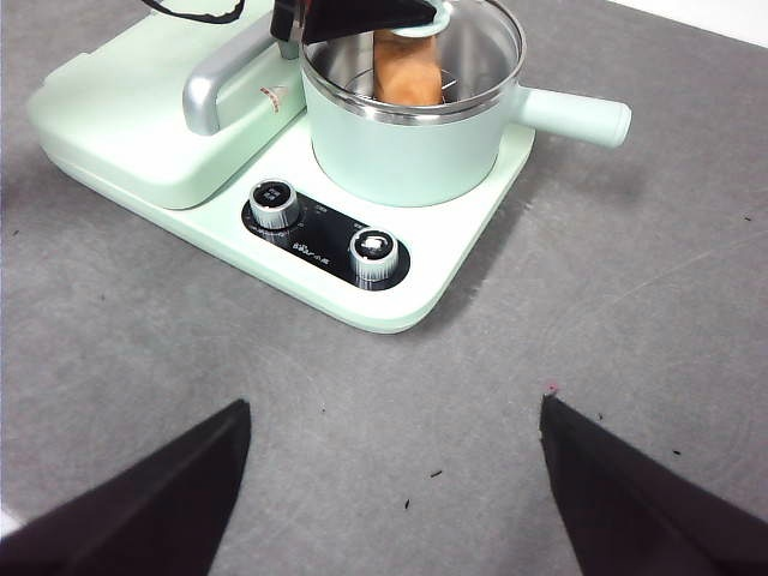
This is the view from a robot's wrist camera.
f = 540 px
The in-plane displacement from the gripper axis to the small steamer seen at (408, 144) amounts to 1.0 centimeters to the right and 3.0 centimeters up.
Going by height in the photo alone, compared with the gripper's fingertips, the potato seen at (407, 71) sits higher.
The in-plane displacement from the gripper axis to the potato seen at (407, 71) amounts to 0.9 centimeters to the right and 7.5 centimeters up.
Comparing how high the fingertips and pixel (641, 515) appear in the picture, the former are higher.
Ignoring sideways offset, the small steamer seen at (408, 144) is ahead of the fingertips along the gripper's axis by 26.3 centimeters.
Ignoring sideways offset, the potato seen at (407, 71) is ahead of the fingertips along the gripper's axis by 30.1 centimeters.
